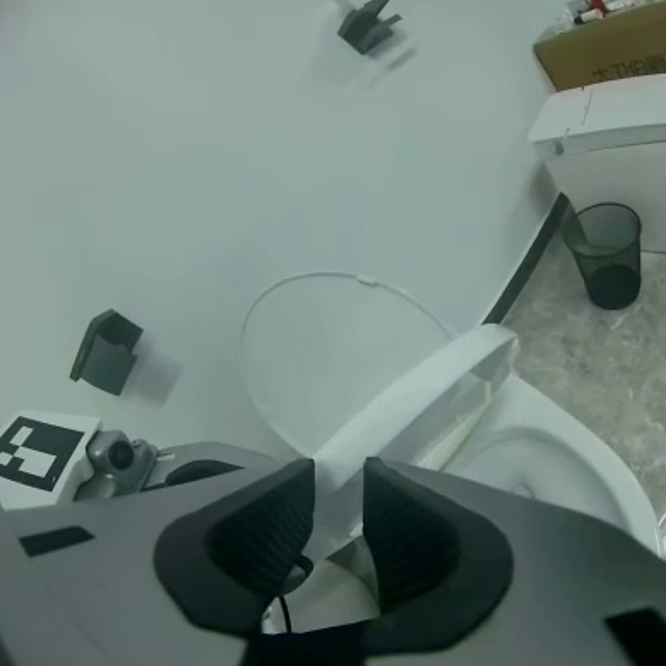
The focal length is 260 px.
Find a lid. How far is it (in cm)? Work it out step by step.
Location: (327, 341)
Endpoints: (253, 403), (391, 287)
Size in pixels = √((391 - 253)² + (403 - 287)²) = 180 px
Actual size ≈ 31.2 cm
Distance from the camera = focal length × actual size / size in pixels = 260 × 31.2 / 180 = 45.1 cm
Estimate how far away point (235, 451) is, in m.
0.17
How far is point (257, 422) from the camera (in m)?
0.75
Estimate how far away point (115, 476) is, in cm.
11.6
